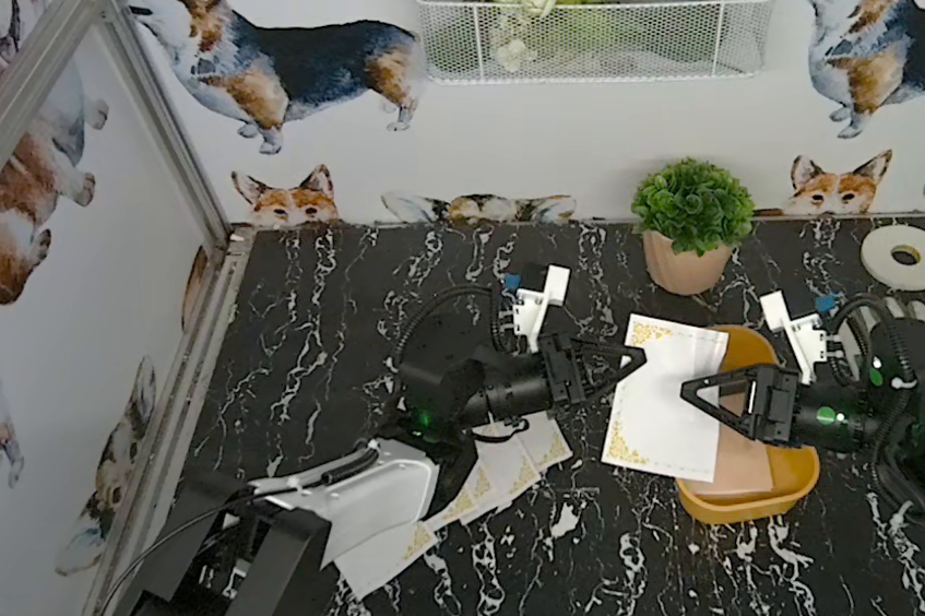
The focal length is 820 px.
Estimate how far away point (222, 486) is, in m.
0.502
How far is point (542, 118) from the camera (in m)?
1.140
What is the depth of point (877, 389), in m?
0.655
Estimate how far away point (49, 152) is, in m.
0.870
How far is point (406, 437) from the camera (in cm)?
69.1
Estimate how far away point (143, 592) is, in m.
0.475
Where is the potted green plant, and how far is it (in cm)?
(689, 214), 101.3 cm
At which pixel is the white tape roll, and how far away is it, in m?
(877, 249), 1.211 m
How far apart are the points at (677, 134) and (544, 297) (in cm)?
47.8
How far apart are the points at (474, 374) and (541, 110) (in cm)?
54.5
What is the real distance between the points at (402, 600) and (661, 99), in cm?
71.0
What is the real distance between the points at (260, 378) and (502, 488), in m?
0.370
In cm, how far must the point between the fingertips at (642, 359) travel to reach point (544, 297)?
11.2
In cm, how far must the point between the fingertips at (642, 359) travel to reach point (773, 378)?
13.2
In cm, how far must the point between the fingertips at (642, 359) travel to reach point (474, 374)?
17.5
